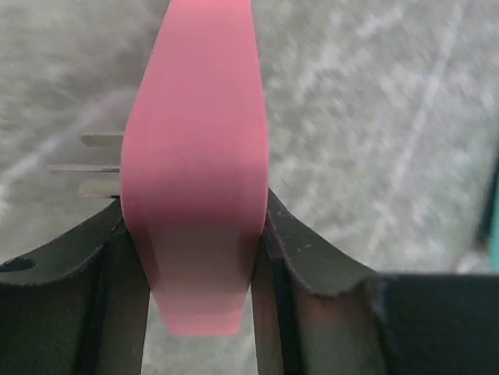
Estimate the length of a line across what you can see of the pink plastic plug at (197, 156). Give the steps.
Real size ≈ 3.3 cm
Edge pixels: (122, 156), (267, 156)
Apparent size = 267 - 122 = 145 px
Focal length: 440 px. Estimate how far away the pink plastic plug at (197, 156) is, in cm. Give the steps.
Depth = focal length × real size / apparent size = 440 × 3.3 / 145 = 10.0 cm
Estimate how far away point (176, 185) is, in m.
0.099
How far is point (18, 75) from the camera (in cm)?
19.7
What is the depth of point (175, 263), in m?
0.116
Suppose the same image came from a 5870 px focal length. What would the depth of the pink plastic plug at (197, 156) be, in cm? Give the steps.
Depth = focal length × real size / apparent size = 5870 × 3.3 / 145 = 133.6 cm
